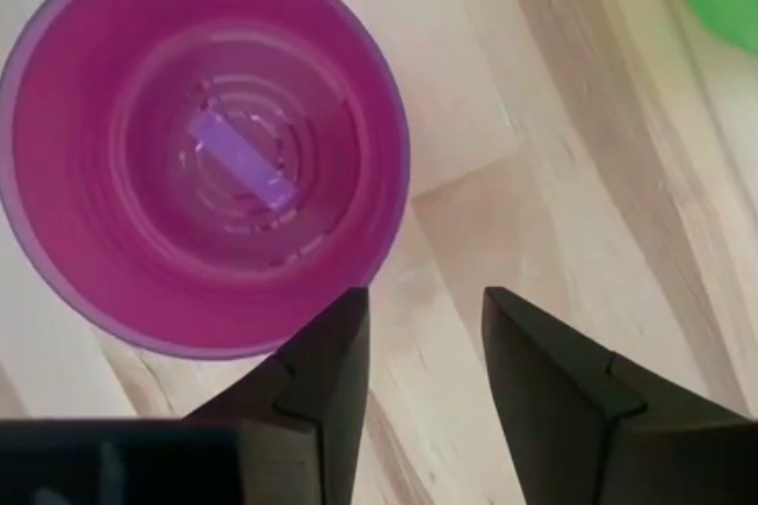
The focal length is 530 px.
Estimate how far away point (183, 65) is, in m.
0.187
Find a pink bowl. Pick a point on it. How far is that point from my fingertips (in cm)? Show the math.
Where the fingertips would meet: pixel (434, 306), depth ≈ 10.9 cm
Pink bowl: pixel (201, 145), depth ≈ 19.4 cm
Forward = object depth - fingertip depth = 19.4 - 10.9 = 8.5 cm
Right of the fingertips ≈ -7.8 cm
Down from the fingertips ≈ -4.4 cm
Distance = √(forward² + right² + down²) = √(8.5² + (-7.8)² + (-4.4)²) = 12.3 cm
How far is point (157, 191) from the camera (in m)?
0.195
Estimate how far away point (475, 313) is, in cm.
21.2
